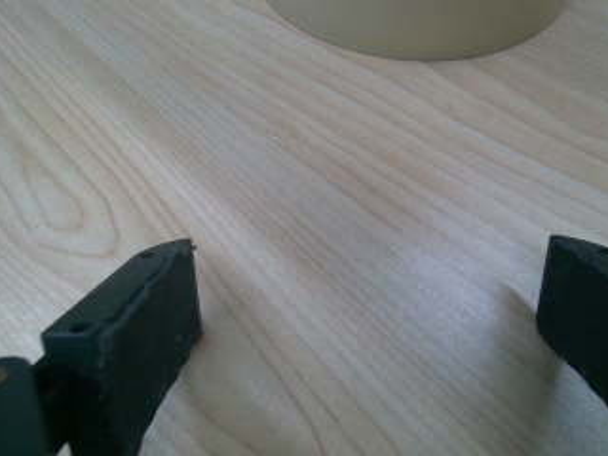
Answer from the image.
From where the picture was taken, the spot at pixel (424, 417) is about 8.9 centimetres away.
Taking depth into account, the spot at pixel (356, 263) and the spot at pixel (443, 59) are 8.4 centimetres apart.
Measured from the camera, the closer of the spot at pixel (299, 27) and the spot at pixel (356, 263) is the spot at pixel (356, 263).
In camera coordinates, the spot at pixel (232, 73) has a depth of 14.5 centimetres.
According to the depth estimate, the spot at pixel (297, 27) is 15.4 centimetres from the camera.
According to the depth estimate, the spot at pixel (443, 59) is 14.2 centimetres from the camera.
